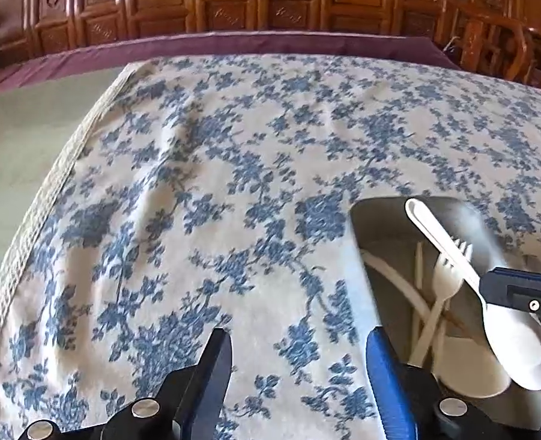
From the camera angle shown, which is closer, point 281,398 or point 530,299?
point 530,299

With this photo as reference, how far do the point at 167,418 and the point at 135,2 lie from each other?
1.451 metres

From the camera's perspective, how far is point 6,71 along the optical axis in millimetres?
1130

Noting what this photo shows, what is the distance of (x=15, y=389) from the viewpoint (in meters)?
0.218

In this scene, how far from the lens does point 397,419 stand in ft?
0.263

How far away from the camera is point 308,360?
0.818 feet

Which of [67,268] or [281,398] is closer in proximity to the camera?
[281,398]

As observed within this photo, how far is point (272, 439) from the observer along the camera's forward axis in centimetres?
20.7

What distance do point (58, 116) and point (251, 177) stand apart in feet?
1.251

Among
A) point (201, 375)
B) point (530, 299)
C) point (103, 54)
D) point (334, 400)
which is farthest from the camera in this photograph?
point (103, 54)

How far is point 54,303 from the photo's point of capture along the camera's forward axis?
0.276m

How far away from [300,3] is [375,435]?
1324 mm

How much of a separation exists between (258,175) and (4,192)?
33.9cm

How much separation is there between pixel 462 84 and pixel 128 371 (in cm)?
73.6

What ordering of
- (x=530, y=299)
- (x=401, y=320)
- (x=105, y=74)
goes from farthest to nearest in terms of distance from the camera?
(x=105, y=74) → (x=401, y=320) → (x=530, y=299)

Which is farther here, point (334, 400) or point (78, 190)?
point (78, 190)

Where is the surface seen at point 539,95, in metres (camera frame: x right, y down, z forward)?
(0.619, -0.306, 0.662)

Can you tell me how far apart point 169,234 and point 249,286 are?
0.098 meters

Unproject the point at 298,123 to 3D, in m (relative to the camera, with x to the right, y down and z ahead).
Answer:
(0.037, -0.130, 0.484)

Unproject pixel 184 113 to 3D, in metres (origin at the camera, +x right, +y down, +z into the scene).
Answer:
(-0.121, -0.150, 0.495)

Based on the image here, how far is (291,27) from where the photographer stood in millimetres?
1208

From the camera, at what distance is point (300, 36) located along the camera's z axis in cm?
112.9

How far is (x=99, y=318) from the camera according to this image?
271 millimetres
